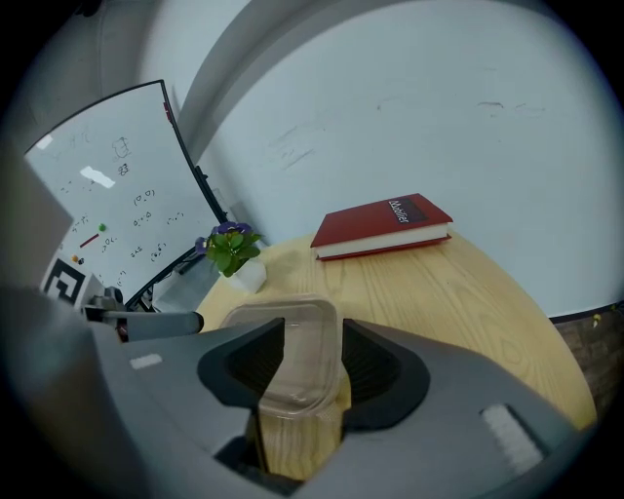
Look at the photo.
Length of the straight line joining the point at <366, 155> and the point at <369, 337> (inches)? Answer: 18.1 inches
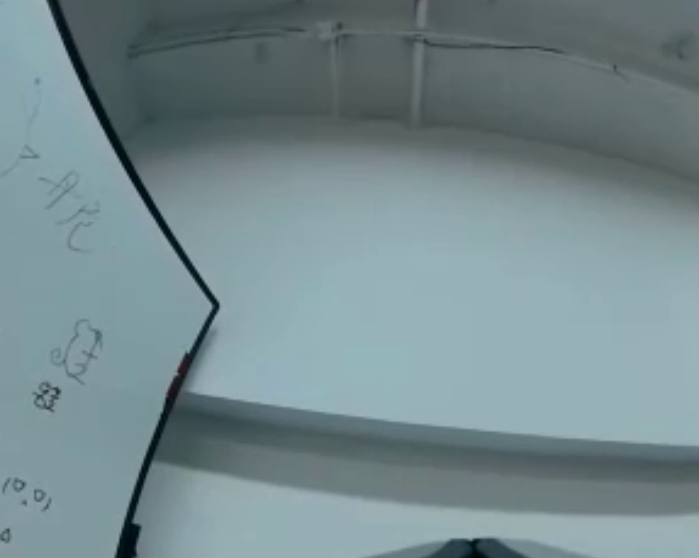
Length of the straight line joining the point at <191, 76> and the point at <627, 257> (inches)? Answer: 94.0 inches
